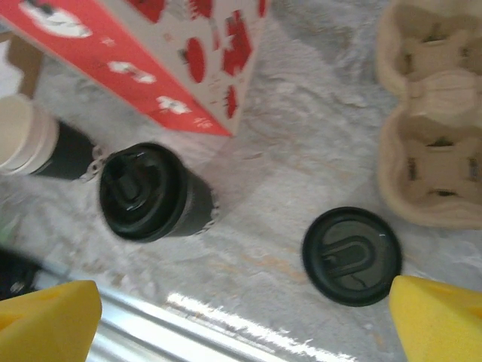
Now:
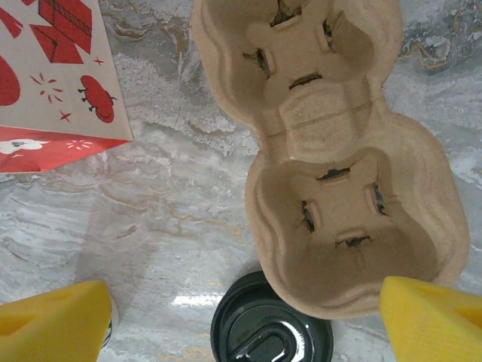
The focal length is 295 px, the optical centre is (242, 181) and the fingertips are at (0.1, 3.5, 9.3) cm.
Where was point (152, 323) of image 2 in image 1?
[245, 230]
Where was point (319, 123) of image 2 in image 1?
[453, 91]
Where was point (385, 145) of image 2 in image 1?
out of view
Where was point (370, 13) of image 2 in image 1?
out of view
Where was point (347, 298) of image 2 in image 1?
[442, 207]
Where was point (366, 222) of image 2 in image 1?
[457, 183]
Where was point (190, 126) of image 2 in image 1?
[331, 96]
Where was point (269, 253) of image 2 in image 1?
[390, 165]
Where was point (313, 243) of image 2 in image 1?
[413, 186]
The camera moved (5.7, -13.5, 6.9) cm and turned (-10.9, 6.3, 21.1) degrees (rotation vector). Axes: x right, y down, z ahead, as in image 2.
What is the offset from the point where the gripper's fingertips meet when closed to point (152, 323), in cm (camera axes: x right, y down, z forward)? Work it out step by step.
In image 1: (245, 230)
Lens distortion: small
With the camera's turn undone = (245, 230) rotated by (10.9, -6.3, -21.1) degrees = (220, 176)
Disparity in y = 176 - 323 = -147 px
Pixels from centre = 176 - 181 = -5 px
Depth = (focal length * move down - pixels from centre * move ahead) / disparity = (295 * (-13.5) - (-5) * 6.9) / (-147) = (-3982.5 - (-34.5)) / (-147) = -3948 / (-147) = 26.9 cm
Right of the camera ~ -8.2 cm
Down from the camera ~ 13.1 cm
From the fingertips = (right, down, depth) - fingertips = (-8.2, 13.1, 26.9) - (0.1, 3.5, 9.3) = (-8.3, 9.6, 17.6) cm
Would the fingertips close on that exact spot? no
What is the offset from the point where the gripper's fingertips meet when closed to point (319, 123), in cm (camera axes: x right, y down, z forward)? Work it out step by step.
In image 1: (453, 91)
Lens distortion: small
With the camera's turn undone = (453, 91) rotated by (10.9, -6.3, -21.1) degrees = (369, -35)
Disparity in y = -35 - 123 = -158 px
Pixels from centre = -35 - 181 = -216 px
Depth = (focal length * move down - pixels from centre * move ahead) / disparity = (295 * (-13.5) - (-216) * 6.9) / (-158) = (-3982.5 - (-1490.4)) / (-158) = -2492.1 / (-158) = 15.8 cm
Right of the camera = (x - centre x) * depth / focal length = (319 - 242) * 15.8 / 295 = 4.1 cm
Down from the camera = (y - centre y) * depth / focal length = (123 - 181) * 15.8 / 295 = -3.1 cm
From the fingertips = (right, down, depth) - fingertips = (4.1, -3.1, 15.8) - (0.1, 3.5, 9.3) = (4.0, -6.6, 6.5) cm
Would the fingertips close on that exact spot? no
